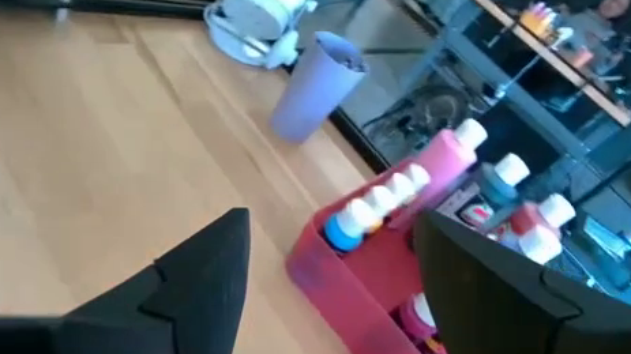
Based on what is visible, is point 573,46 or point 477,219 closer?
point 477,219

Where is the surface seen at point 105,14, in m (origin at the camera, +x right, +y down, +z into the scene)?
(-0.264, -0.204, 0.533)

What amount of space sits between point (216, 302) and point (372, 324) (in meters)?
0.327

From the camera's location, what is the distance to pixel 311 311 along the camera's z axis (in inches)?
16.36

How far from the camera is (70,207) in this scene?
0.347 meters

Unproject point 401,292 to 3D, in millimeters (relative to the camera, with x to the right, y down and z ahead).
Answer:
(94, 127, 502)

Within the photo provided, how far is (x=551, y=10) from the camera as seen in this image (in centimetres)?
282.0

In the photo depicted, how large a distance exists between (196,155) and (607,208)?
3.746 meters

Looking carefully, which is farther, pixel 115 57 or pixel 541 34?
pixel 541 34

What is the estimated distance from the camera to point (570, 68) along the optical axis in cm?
267.3

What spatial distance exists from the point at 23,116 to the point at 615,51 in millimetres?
3401

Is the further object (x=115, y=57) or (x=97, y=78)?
(x=115, y=57)

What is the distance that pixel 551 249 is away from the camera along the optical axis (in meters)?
0.393

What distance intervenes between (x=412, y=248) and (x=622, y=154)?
3.286m

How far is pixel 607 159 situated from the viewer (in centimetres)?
322.0

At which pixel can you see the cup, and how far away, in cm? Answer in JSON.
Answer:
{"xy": [315, 86], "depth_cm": 51.5}

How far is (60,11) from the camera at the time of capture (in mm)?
474

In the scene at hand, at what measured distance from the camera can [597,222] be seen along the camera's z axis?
124.47 inches
